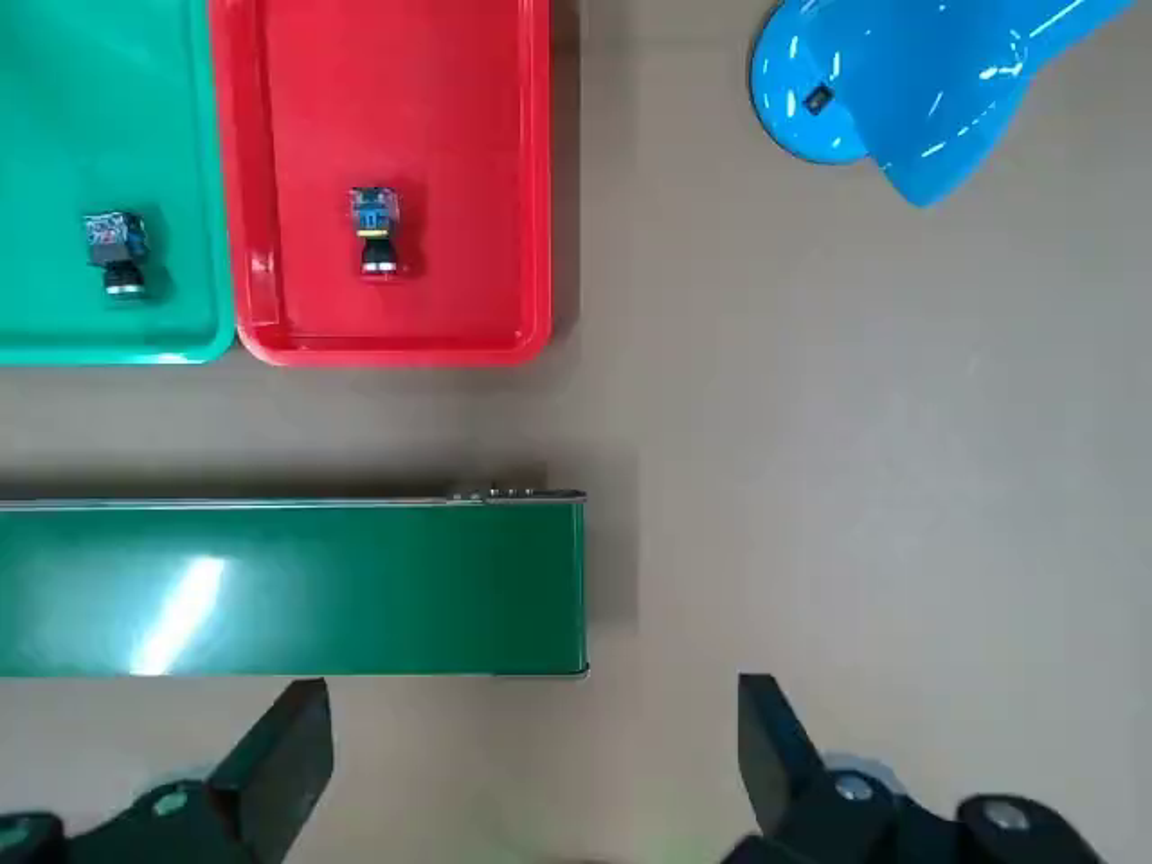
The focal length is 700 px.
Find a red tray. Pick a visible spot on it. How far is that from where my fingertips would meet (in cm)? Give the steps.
Where the fingertips would meet: pixel (540, 679), depth ≈ 15.6 cm
Red tray: pixel (418, 98), depth ≈ 56.9 cm
Forward = object depth - fingertip depth = 56.9 - 15.6 = 41.3 cm
Right of the fingertips ≈ -12.3 cm
Down from the fingertips ≈ -33.2 cm
Distance = √(forward² + right² + down²) = √(41.3² + (-12.3)² + (-33.2)²) = 54.4 cm
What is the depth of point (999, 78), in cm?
28.8
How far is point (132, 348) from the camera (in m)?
0.594
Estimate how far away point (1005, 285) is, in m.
0.596
